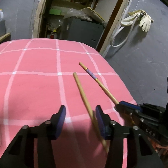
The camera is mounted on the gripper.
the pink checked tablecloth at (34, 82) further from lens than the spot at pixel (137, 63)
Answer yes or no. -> no
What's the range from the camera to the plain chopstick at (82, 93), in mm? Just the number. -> 153
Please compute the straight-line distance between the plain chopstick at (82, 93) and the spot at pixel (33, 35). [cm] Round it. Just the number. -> 65
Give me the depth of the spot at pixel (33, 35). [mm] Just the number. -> 457
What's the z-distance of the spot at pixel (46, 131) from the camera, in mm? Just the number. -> 61
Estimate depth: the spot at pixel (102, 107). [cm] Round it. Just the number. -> 15
